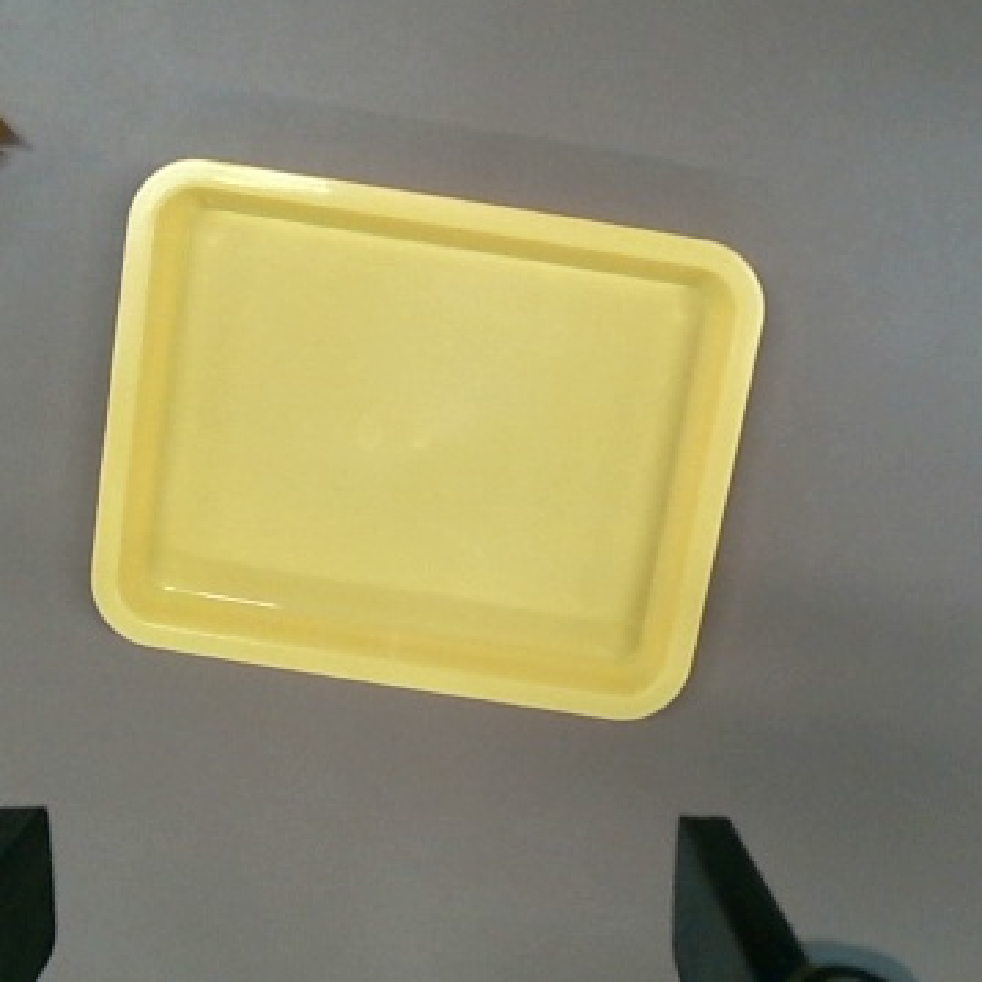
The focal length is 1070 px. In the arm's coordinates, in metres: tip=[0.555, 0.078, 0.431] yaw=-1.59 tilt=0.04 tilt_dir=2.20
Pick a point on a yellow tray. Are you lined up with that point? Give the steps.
Yellow tray: pixel (426, 437)
Going straight down, the gripper lands at: (442, 449)
Gap right in the image: about -0.009 m
Gap up in the image: about 0.007 m
Image right, in the arm's axes = (cos(yaw), sin(yaw)) = (cos(-1.59), sin(-1.59)) = (-0.019, -1.000)
Image up, in the arm's axes = (-sin(yaw), cos(yaw)) = (1.000, -0.019)
Move = gap right * image right + gap up * image up = -0.009 * (-0.019, -1.000) + 0.007 * (1.000, -0.019) = (0.007, 0.009) m
New position = tip + move = (0.555, 0.078) + (0.007, 0.009) = (0.562, 0.087) m
Length of the move = sqrt(0.007^2 + 0.009^2) = 0.011 m
Lined up (within 0.02 m)? 0.011 < 0.02, so yes
